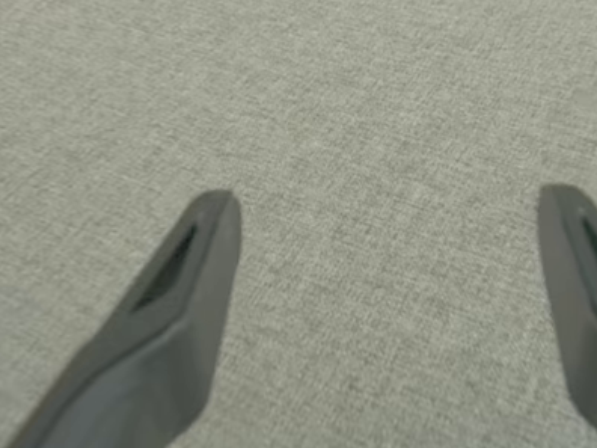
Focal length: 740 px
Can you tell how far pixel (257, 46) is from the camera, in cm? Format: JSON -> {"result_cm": 24.5}
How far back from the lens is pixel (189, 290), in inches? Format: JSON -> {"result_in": 3.6}
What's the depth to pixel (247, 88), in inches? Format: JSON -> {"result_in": 9.1}
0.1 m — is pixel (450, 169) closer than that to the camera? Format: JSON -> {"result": false}
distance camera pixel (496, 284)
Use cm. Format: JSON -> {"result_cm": 17.0}
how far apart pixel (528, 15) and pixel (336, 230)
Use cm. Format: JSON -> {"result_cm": 11.7}
